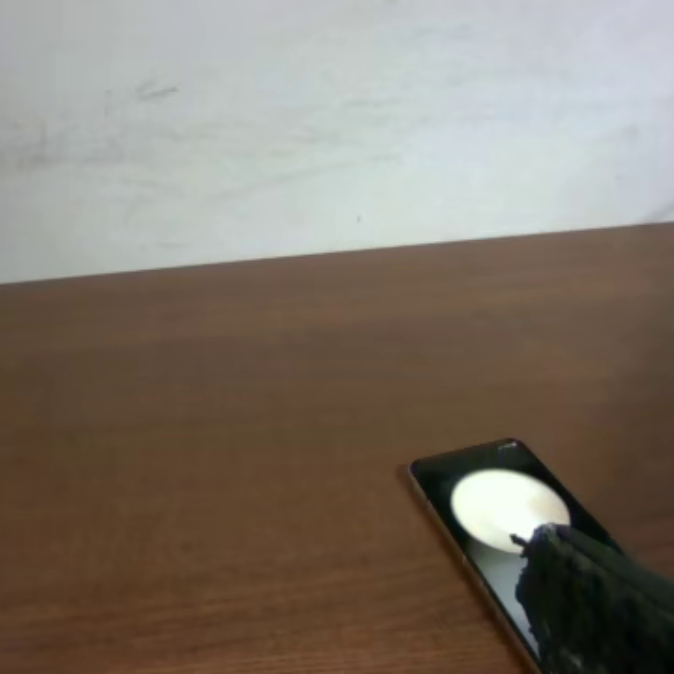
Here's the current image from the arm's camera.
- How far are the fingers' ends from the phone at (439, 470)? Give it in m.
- 0.271 m
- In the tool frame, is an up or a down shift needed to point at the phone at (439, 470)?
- down
